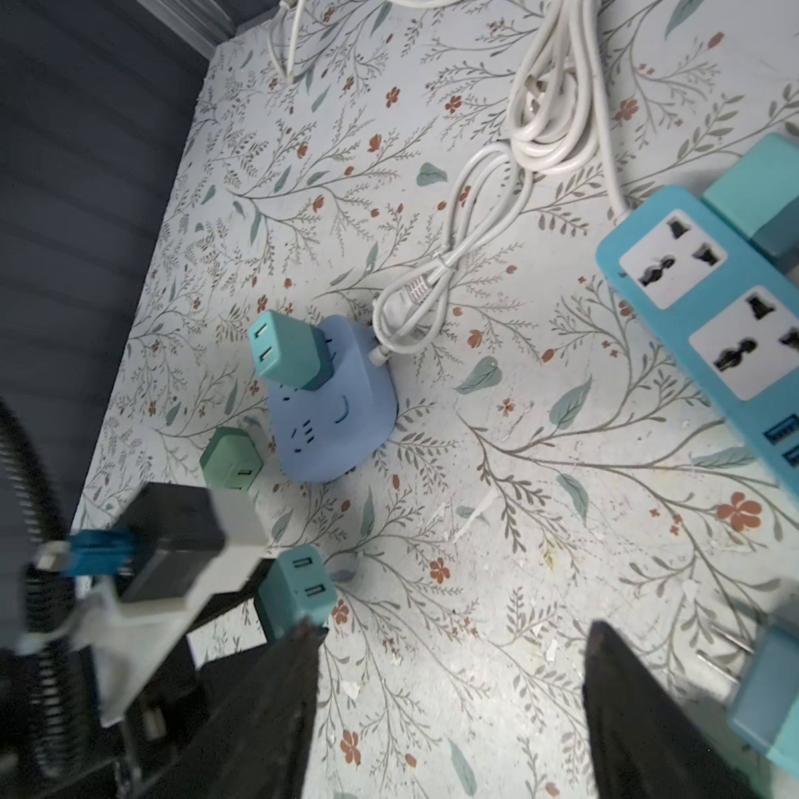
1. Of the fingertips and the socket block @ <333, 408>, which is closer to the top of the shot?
The socket block @ <333, 408>.
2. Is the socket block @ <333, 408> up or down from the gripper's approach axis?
Down.
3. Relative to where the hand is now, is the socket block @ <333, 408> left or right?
Left.
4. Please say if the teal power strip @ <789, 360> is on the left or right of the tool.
Right.
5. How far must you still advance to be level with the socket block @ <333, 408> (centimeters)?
21.0 cm.
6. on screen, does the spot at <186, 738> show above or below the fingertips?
Below.
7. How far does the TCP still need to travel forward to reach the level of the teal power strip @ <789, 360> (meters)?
0.096 m.
